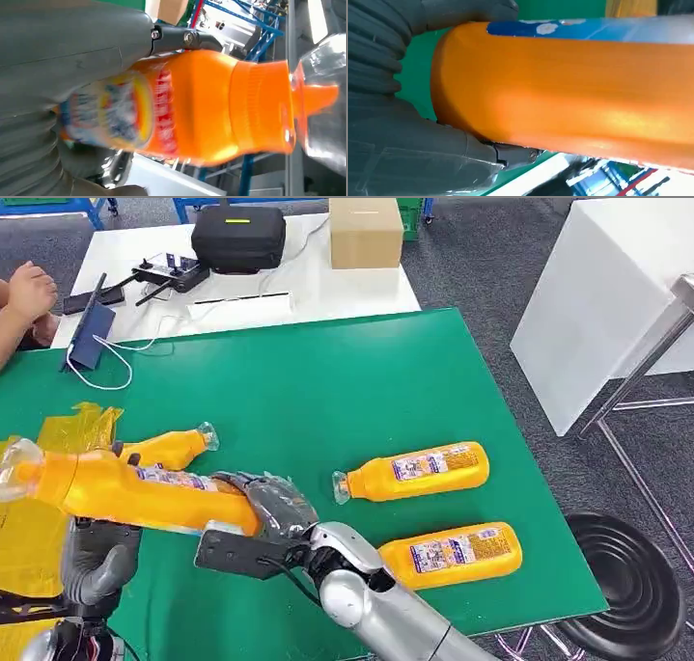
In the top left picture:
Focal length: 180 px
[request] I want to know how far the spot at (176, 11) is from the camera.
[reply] 36.1 inches
